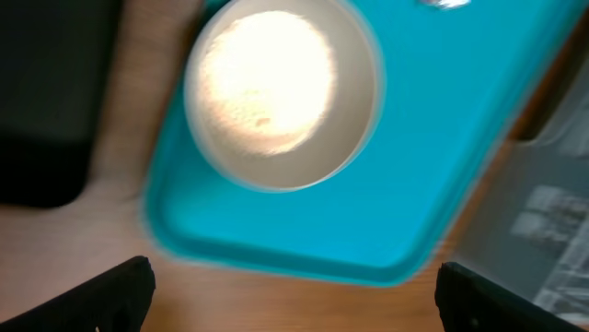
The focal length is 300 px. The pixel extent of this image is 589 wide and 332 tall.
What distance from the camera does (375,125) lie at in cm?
26.5

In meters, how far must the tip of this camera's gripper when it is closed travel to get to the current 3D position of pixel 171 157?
0.149

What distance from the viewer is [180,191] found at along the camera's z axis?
22.3 centimetres

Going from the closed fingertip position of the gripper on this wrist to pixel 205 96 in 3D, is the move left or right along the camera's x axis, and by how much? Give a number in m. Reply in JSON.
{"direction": "left", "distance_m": 0.055}

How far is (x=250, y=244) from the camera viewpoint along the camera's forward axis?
0.262m

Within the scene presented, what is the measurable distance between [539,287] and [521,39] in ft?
0.817

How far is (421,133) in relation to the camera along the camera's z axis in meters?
0.287

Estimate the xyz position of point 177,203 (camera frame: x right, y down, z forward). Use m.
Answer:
(-0.089, 0.027, 0.225)

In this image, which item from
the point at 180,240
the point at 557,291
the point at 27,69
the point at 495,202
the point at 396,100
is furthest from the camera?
the point at 495,202

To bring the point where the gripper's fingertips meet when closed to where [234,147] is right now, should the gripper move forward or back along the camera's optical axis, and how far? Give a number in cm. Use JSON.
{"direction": "forward", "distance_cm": 11.5}

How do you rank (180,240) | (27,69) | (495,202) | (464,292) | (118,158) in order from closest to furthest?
1. (464,292)
2. (27,69)
3. (118,158)
4. (180,240)
5. (495,202)

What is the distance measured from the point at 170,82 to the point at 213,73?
1.33 inches

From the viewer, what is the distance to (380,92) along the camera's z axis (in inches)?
10.01

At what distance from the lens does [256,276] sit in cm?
28.1

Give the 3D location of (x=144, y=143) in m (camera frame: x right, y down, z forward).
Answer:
(-0.104, -0.016, 0.204)

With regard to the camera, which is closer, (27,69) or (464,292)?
(464,292)

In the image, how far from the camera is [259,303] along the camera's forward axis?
29.4 centimetres

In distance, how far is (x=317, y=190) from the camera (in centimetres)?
26.7

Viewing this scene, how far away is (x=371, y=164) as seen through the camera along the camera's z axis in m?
0.278

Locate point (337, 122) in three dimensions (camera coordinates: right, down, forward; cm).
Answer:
(3.1, -3.4, 22.4)

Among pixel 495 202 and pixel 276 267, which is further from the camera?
pixel 495 202

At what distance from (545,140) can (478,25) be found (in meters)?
0.157

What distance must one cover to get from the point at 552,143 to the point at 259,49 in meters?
0.327

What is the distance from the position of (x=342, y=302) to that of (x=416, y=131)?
20.4cm

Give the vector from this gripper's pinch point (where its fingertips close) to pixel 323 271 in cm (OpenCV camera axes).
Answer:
(2.8, 6.8, 19.7)

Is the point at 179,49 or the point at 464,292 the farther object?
the point at 179,49

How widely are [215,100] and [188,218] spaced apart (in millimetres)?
98
